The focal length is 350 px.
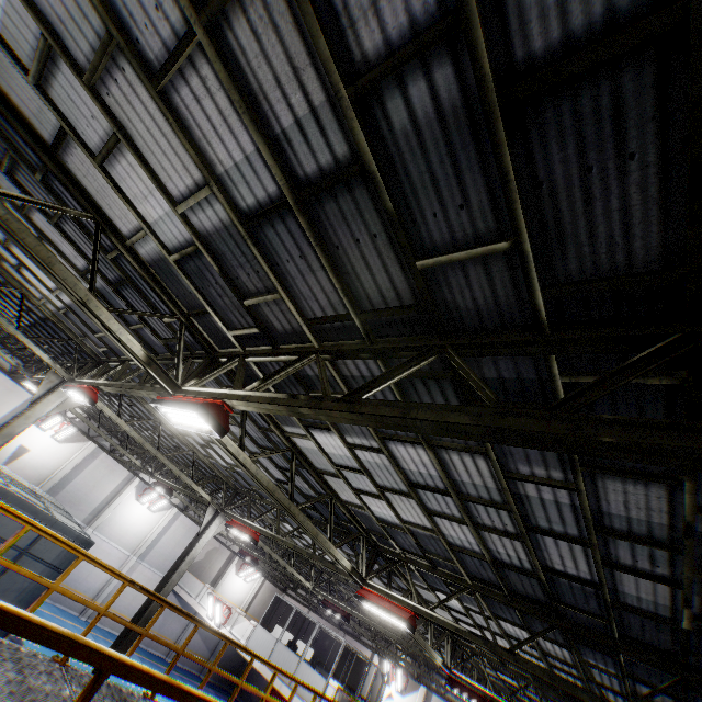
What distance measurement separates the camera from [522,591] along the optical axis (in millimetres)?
7480

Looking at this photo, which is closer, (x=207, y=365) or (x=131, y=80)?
(x=131, y=80)

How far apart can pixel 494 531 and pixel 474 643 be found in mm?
3591

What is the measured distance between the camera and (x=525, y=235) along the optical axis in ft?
8.54

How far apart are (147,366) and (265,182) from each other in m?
3.91

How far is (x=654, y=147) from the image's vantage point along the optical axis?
6.63 ft

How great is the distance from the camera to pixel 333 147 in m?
2.95

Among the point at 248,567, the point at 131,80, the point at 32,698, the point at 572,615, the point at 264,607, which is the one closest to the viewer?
the point at 131,80

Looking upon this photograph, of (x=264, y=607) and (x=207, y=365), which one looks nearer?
(x=207, y=365)

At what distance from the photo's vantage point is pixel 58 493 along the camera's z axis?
22516 mm

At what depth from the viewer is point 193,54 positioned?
118 inches

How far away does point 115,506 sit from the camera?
24.7 meters

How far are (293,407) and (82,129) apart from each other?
4.35 m

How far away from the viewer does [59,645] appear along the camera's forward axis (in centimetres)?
262

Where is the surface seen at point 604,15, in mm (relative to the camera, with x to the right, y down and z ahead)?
(1294, -1707, 1788)

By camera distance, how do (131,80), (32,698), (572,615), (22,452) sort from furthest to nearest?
(22,452)
(572,615)
(32,698)
(131,80)

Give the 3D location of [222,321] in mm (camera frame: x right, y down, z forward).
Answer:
(-2150, -485, 5855)

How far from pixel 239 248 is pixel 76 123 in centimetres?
252

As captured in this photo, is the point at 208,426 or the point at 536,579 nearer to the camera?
the point at 208,426

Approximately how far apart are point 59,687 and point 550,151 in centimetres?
870

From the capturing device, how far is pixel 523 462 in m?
4.53

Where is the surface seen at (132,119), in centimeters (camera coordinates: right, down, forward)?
(-240, -254, 385)

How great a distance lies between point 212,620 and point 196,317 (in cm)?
2567
